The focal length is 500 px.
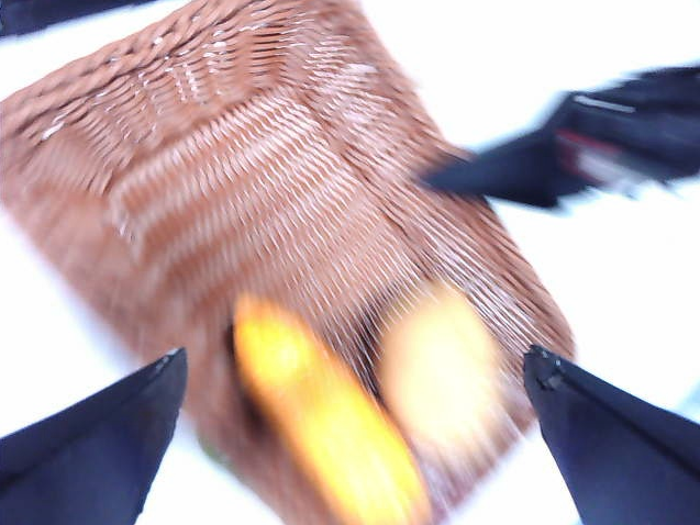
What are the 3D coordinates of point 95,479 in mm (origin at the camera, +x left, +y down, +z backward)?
(39, 33, -77)

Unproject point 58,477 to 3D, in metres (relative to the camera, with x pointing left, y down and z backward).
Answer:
(0.040, 0.029, -0.068)

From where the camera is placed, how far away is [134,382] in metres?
0.099

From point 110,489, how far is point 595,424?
82 millimetres

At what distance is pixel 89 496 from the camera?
75mm

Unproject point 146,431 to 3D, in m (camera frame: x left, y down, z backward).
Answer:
(0.037, 0.031, -0.092)

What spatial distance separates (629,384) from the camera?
41.2 cm

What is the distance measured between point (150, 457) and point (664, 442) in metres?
0.086

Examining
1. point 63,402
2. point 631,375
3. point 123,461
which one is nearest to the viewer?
point 123,461

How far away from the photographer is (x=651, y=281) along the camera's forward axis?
0.454 meters

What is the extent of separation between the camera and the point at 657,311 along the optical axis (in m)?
0.446

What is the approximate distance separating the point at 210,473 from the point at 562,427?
10.37 inches

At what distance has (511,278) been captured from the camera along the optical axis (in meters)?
0.325

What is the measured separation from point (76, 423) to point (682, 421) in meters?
0.098

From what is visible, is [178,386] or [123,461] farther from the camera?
[178,386]

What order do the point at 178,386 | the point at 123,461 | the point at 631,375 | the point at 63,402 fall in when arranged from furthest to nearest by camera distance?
the point at 631,375 > the point at 63,402 > the point at 178,386 > the point at 123,461

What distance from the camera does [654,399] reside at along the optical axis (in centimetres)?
41.4

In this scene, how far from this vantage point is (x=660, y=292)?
0.454m

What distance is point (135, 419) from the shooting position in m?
0.092

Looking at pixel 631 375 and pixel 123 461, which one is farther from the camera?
pixel 631 375

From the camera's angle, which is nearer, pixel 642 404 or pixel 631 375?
pixel 642 404

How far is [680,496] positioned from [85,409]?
9.2 centimetres
